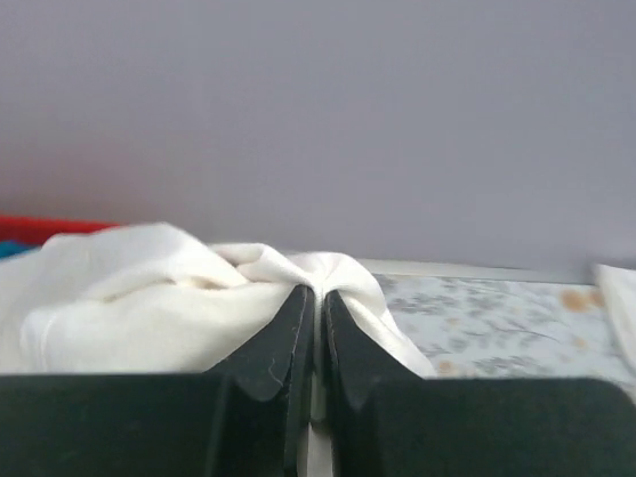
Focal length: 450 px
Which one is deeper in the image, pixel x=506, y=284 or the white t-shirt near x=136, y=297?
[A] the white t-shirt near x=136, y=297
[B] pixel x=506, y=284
B
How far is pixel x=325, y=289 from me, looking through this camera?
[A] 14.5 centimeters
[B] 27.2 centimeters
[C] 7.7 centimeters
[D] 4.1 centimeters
A
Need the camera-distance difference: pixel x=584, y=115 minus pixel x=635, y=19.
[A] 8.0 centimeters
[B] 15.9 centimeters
A
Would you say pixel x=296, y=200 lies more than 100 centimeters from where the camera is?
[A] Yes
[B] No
B
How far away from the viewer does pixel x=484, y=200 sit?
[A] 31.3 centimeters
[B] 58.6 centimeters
B
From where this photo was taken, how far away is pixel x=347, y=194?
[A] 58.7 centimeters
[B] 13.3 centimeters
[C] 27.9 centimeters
A
